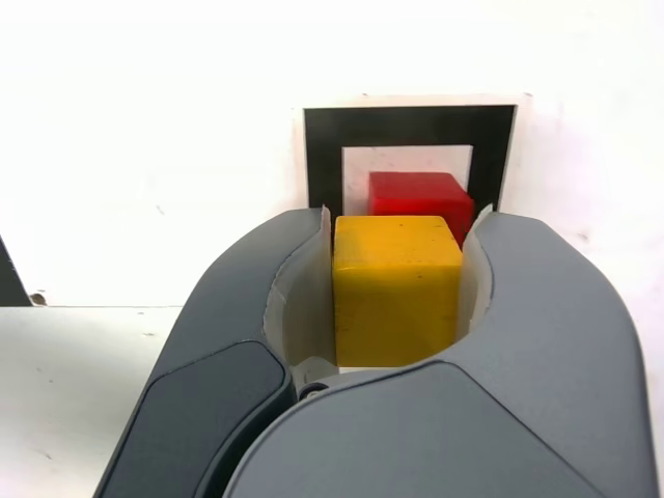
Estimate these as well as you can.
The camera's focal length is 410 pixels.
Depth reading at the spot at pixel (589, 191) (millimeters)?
~200 millimeters
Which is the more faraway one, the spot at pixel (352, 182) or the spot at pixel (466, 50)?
the spot at pixel (352, 182)
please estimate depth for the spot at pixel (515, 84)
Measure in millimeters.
~179 millimeters
